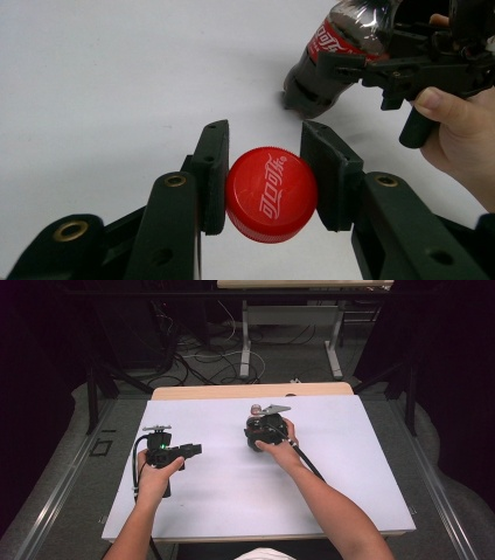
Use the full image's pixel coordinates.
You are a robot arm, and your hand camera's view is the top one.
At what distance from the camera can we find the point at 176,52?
0.264 m

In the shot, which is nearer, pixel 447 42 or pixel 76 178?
pixel 76 178

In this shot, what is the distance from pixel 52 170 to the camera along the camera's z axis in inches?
6.78

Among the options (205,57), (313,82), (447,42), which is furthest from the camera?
(205,57)

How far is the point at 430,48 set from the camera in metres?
0.206

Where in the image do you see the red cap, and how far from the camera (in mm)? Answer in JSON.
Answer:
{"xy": [271, 194], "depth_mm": 84}

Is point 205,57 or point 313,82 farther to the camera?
point 205,57

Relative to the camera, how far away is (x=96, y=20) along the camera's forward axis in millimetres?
238

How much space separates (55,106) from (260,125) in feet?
0.589

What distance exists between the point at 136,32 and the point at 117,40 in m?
0.022

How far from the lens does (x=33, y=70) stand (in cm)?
19.4

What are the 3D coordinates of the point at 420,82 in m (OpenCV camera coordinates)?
(0.130, -0.044, 0.189)

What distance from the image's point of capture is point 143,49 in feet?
0.811

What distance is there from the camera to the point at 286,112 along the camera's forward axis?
0.298 m

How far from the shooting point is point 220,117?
253 millimetres

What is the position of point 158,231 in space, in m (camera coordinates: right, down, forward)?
(-0.020, 0.020, 0.055)

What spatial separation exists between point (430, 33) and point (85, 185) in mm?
319

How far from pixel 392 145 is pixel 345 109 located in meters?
0.092
